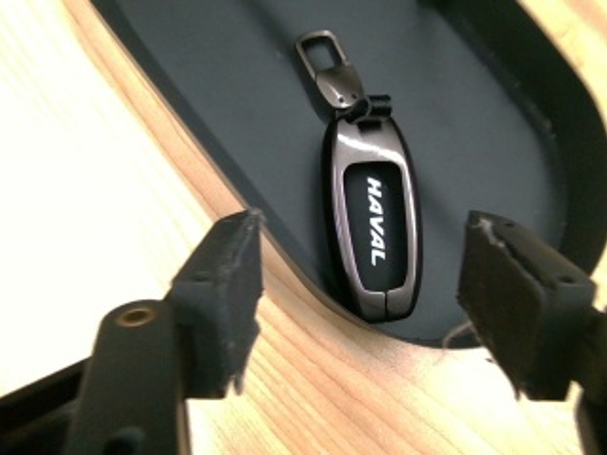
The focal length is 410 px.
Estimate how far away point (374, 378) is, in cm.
17.8
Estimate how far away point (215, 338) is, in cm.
7.3
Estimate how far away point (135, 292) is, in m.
0.170
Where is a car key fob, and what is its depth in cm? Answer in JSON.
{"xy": [370, 190], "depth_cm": 17.5}
